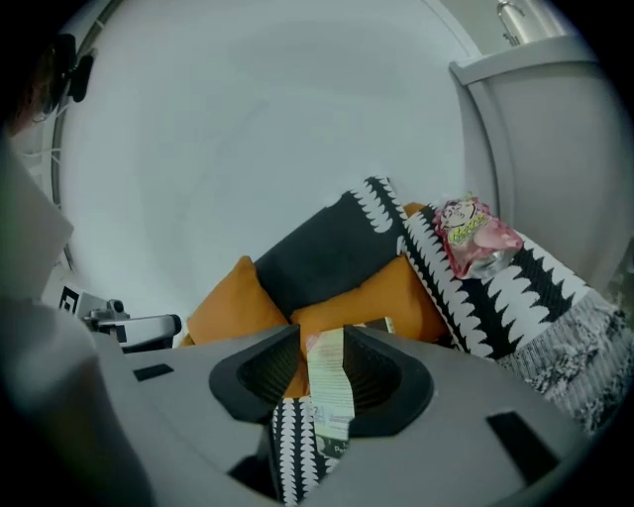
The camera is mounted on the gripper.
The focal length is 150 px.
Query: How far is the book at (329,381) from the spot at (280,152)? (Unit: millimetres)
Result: 494 mm
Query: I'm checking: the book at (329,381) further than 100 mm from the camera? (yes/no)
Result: Yes
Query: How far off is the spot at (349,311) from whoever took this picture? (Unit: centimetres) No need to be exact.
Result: 29 cm
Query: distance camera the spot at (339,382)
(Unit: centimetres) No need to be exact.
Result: 20 cm
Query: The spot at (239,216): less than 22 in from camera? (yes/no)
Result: Yes
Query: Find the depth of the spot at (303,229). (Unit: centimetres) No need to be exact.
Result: 38 cm
